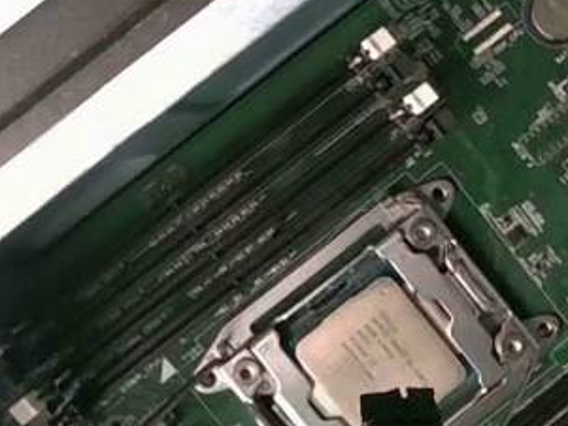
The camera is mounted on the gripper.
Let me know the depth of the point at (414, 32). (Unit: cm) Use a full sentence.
From the lens, the point at (414, 32) is about 23.1 cm away.
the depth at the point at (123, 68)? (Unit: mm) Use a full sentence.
The distance from the camera to the point at (123, 68) is 87 mm.
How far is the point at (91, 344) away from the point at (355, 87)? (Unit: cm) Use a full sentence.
Going straight from the point at (91, 344) to the point at (355, 87) covers 11.5 cm.
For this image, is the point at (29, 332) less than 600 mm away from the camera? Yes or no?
Yes.
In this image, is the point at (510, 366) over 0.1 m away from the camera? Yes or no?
Yes.
